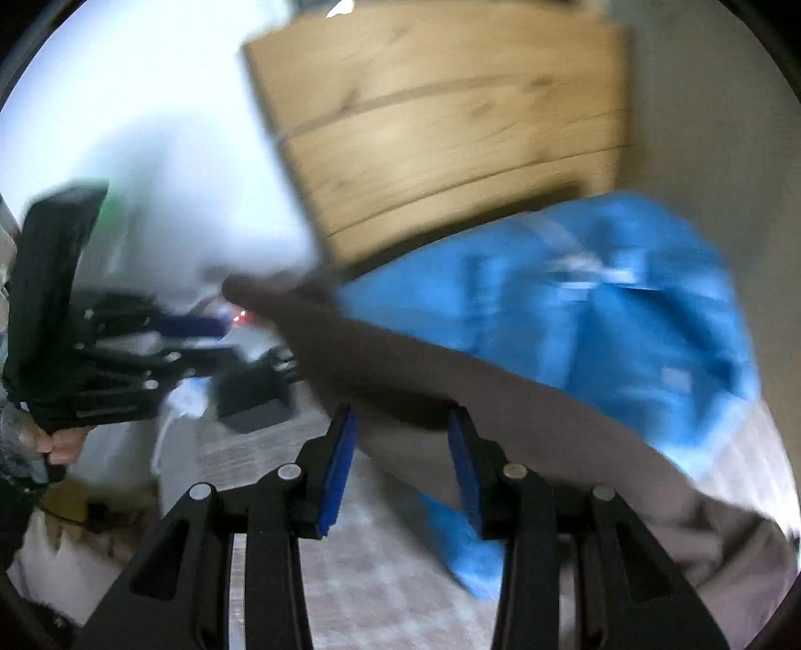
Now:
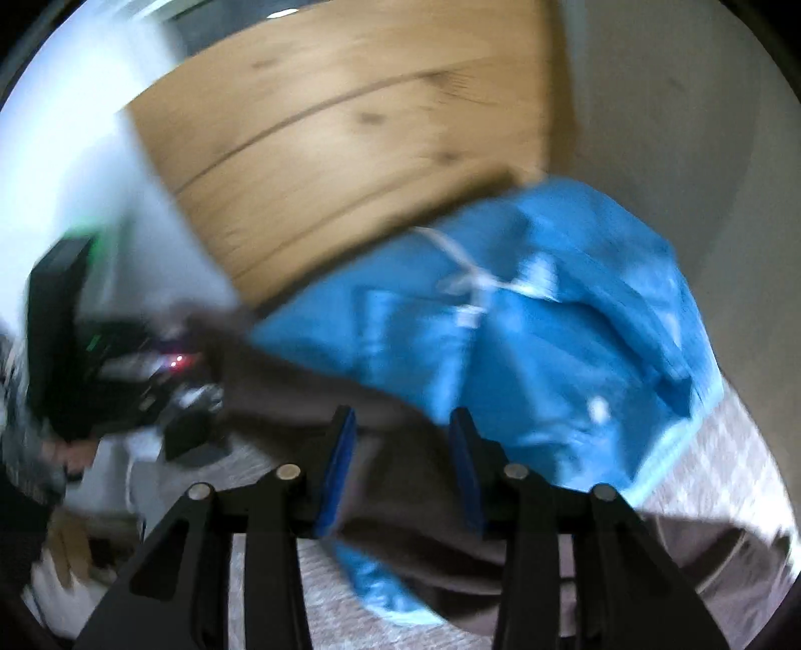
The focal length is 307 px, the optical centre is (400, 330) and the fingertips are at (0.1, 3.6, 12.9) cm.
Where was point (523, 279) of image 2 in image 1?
[621, 265]
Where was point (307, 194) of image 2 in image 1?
[416, 165]
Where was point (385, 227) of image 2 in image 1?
[479, 210]
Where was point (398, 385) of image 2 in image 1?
[514, 343]
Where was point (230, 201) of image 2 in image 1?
[342, 157]
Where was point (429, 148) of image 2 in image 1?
[526, 144]
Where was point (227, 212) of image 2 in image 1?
[337, 168]
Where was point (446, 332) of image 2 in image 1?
[555, 302]
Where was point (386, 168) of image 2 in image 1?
[489, 156]
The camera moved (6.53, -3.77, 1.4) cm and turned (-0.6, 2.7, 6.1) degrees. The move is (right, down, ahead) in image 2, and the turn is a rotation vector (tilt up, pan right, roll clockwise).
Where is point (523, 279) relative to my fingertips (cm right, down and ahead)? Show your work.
Match in image 1: (621, 265)
Lens distortion: too large to triangulate
Depth by eye: about 18.1 cm
Right of the camera: about 7.8 cm
Down from the camera: about -3.2 cm
From the fingertips = (right, down, depth) - fingertips = (7.8, -3.2, 18.1) - (0.1, 3.6, 12.9) = (7.7, -6.8, 5.2) cm
If I closed now, would that point be between the fingertips? no
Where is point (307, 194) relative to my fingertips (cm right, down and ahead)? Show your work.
Match in image 1: (416, 165)
Lens distortion: too large to triangulate
Depth by eye: about 20.6 cm
Right of the camera: about -6.9 cm
Down from the camera: about -10.2 cm
From the fingertips = (right, down, depth) - fingertips = (-6.9, -10.2, 20.6) - (0.1, 3.6, 12.9) = (-7.0, -13.8, 7.7) cm
If I closed now, would that point be between the fingertips? no
